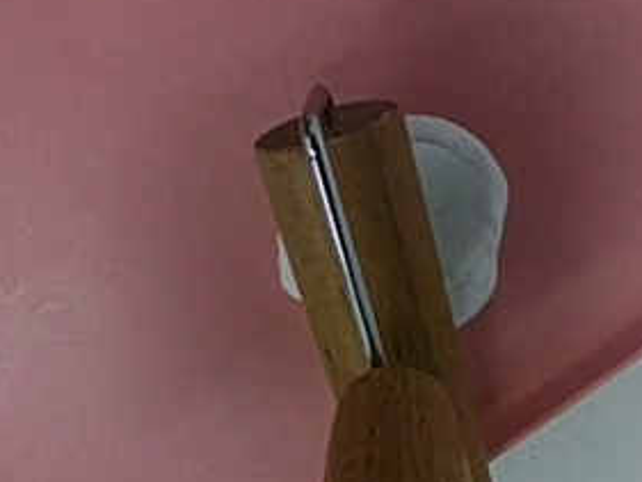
how far is it pixel 307,270 to pixel 355,389
A) 0.5 inches
B) 0.9 inches
B
Tell me how far into the scene pixel 421,458 sits, measured from the camera.
A) 2.3 inches
B) 3.3 inches
C) 1.6 inches
D) 4.6 inches
D
Does the gap between the lens and pixel 439,446 exceed 3 inches?
A) Yes
B) No
A
Quick check: how far is pixel 405,26 from pixel 28,268?
A) 4.4 inches
B) 15.4 inches
C) 29.0 inches
D) 8.2 inches
A
From the camera, how far is pixel 307,270?
A) 5.8 inches
B) 24.2 inches
C) 11.8 inches
A
